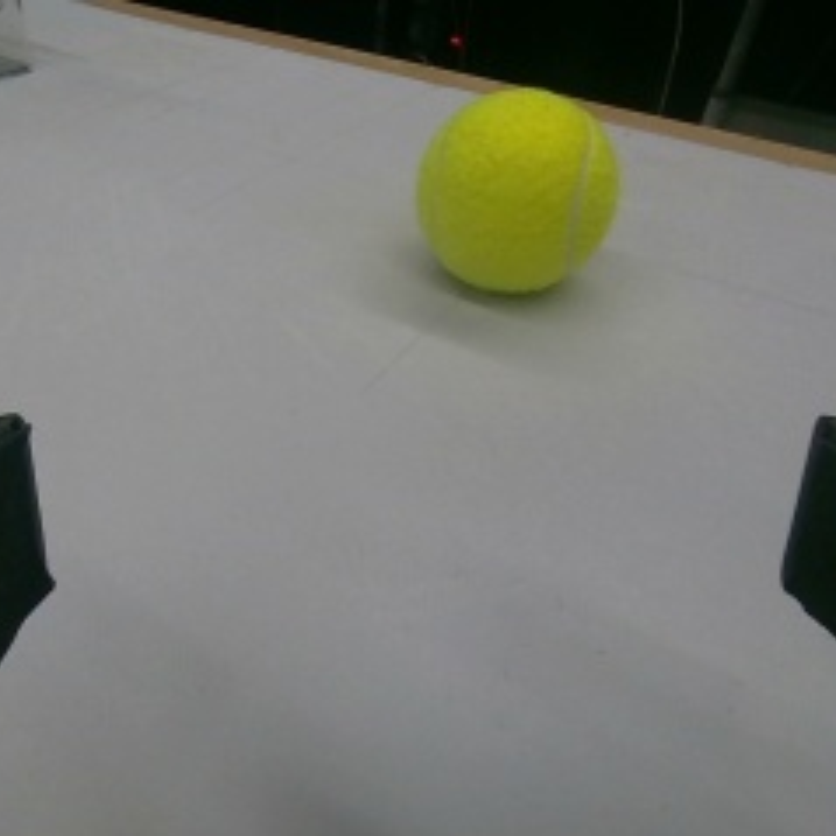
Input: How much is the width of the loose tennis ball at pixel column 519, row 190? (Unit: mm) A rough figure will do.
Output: around 63 millimetres
